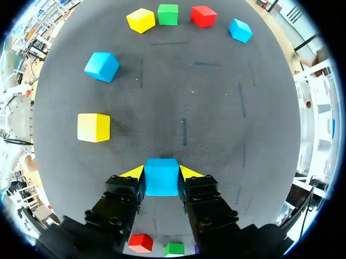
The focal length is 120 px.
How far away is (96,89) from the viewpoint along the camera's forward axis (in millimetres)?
133

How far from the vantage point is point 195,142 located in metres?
0.126

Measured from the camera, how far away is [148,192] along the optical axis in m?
0.088

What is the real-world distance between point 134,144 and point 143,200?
0.261 ft

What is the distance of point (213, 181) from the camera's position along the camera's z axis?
0.210 feet

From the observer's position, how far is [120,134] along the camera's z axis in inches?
5.12

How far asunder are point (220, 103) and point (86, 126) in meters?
0.154

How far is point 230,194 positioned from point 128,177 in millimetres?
143

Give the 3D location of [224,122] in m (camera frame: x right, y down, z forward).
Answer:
(0.070, -0.004, 0.124)

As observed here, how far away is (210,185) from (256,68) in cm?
18.5

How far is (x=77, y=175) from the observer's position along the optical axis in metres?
0.134

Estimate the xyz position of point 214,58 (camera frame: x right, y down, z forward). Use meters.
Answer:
(0.066, -0.091, 0.126)

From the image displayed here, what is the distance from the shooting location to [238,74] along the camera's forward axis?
0.124 meters

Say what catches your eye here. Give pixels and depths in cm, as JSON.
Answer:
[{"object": "blue cube", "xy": [161, 177], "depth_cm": 8.8}]

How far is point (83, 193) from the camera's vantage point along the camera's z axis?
0.133 m
